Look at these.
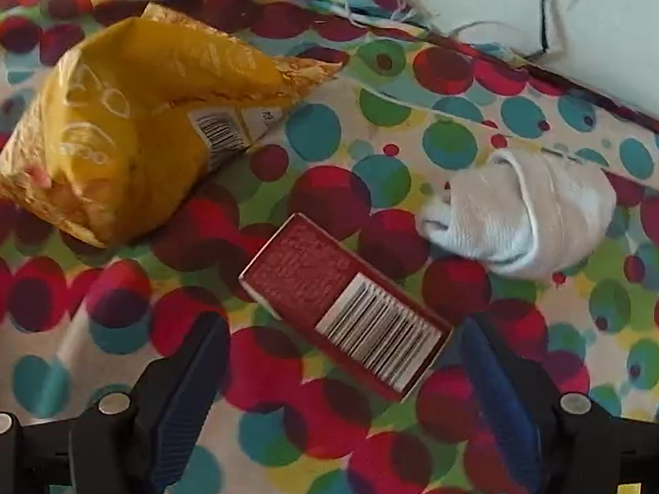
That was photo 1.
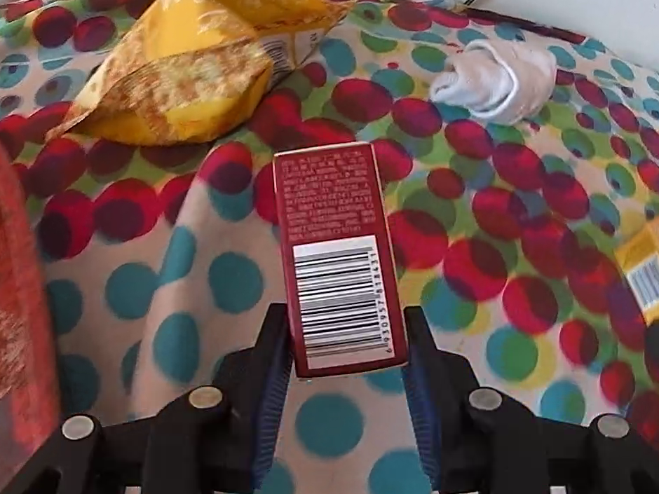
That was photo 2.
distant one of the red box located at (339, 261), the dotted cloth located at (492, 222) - The dotted cloth.
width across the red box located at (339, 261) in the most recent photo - 3 cm.
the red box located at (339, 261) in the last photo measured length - 6 cm.
